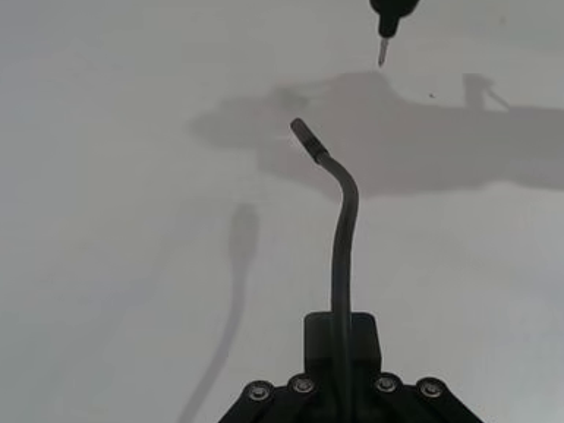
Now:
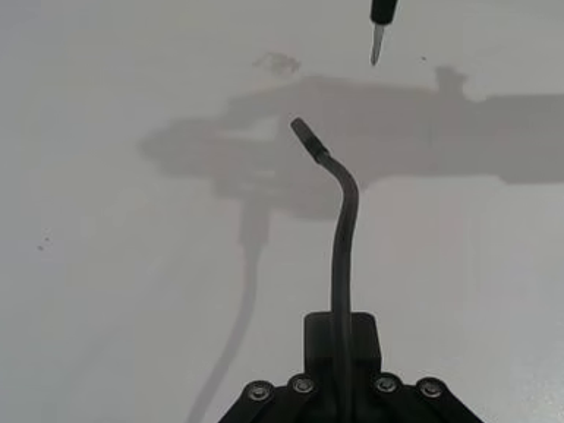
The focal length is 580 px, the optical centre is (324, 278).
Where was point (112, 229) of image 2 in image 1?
[107, 235]
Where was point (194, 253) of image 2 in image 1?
[188, 262]
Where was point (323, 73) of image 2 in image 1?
[325, 89]
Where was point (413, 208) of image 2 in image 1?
[410, 224]
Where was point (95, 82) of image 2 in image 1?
[99, 91]
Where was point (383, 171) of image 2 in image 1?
[381, 187]
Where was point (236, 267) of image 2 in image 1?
[230, 277]
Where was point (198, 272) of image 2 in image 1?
[192, 281]
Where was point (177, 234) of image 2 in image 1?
[173, 243]
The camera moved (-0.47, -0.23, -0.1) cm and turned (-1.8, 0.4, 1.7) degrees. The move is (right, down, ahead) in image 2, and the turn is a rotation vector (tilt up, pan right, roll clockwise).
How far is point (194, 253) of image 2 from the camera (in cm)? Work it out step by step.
In image 1: (188, 262)
Lens distortion: small
With the camera's turn undone = (188, 262) rotated by (1.8, -0.4, -1.7) degrees = (183, 248)
Shift in x = 183 − 194 = -11 px
Pixels from centre = 183 − 324 = -141 px
Depth = (focal length × move right − pixels from centre × move ahead) ÷ shift = (580 × (-0.47) − (-141) × (-0.1)) ÷ (-11) = (-272.6 − 14.1) ÷ (-11) = -286.7 ÷ (-11) = 26.1 cm
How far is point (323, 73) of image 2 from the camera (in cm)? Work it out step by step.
In image 1: (325, 89)
Lens distortion: small
With the camera's turn undone = (325, 89) rotated by (1.8, -0.4, -1.7) degrees = (315, 69)
Shift in x = 315 − 323 = -8 px, too small to triangulate
Depth by eye ≈ 33.7 cm
